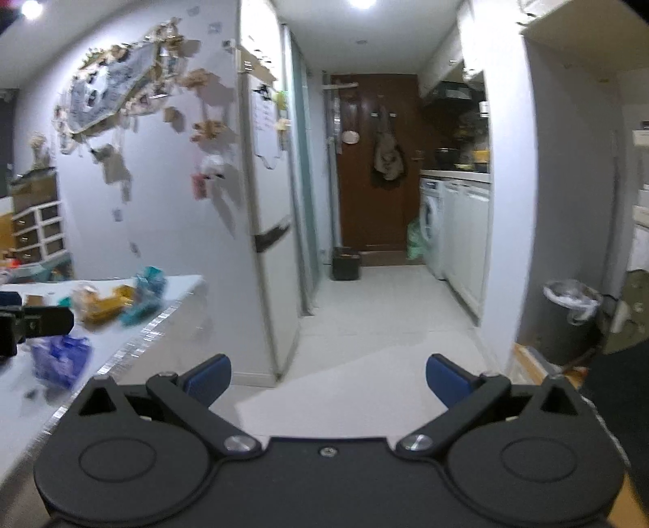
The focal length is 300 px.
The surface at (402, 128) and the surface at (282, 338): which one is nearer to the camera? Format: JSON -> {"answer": "surface at (282, 338)"}
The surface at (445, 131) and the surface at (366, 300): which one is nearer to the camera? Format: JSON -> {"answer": "surface at (366, 300)"}
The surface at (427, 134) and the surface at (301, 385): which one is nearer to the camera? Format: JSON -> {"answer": "surface at (301, 385)"}
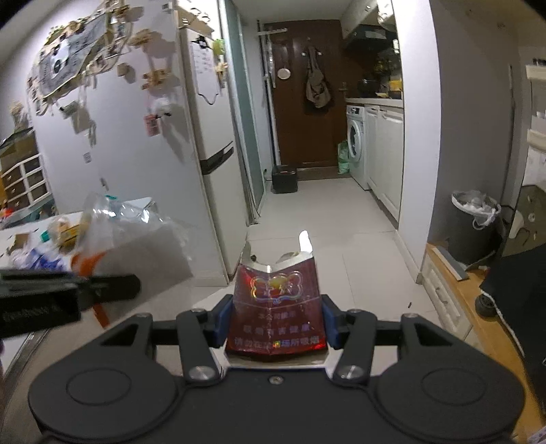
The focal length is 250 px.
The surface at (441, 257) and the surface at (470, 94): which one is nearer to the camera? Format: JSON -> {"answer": "surface at (470, 94)"}
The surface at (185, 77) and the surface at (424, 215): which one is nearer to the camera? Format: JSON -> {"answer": "surface at (185, 77)"}
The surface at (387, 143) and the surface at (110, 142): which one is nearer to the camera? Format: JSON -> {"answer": "surface at (110, 142)"}
